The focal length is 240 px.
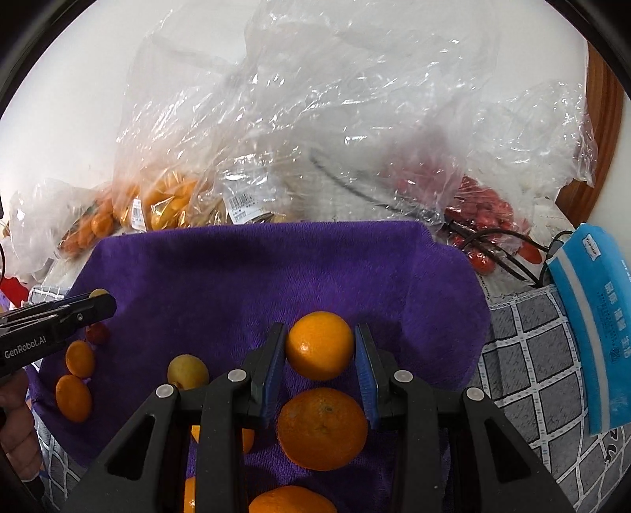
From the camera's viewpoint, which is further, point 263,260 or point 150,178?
point 150,178

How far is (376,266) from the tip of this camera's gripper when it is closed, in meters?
0.059

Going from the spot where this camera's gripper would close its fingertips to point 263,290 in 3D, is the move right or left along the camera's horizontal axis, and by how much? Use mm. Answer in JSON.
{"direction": "left", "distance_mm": 42}

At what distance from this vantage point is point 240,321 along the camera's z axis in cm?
15.4

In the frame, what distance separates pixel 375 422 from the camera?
0.063 metres

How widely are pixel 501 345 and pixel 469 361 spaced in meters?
0.056

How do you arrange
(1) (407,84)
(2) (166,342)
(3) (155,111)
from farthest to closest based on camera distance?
(3) (155,111) > (2) (166,342) > (1) (407,84)

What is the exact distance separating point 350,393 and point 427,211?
0.132m

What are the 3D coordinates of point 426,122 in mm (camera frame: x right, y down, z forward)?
(59, -81, 107)

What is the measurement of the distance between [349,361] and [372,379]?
0.030 m

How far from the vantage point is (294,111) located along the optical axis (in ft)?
0.443

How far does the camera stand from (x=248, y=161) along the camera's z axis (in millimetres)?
172

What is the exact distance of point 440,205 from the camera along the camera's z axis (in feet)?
0.523

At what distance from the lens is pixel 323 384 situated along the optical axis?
12.4cm

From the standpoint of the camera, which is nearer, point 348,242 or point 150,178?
point 348,242

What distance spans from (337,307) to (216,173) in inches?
6.05

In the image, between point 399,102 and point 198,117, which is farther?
point 198,117

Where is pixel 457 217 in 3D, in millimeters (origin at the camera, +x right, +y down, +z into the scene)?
(111, -41, 171)

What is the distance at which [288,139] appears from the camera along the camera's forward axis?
147 mm

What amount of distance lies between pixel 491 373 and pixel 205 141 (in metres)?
0.308

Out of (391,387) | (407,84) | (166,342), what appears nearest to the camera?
(391,387)

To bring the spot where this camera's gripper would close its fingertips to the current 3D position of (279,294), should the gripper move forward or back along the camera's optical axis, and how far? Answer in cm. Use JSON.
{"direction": "forward", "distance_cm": 3.6}

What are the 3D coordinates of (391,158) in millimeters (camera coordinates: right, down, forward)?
(45, -70, 138)

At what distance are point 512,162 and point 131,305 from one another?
396 mm

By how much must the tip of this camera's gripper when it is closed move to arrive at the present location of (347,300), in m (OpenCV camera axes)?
(0.017, -0.016, 0.029)

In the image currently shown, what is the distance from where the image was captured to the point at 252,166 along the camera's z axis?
17.1 centimetres

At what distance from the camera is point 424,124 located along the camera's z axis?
109 millimetres
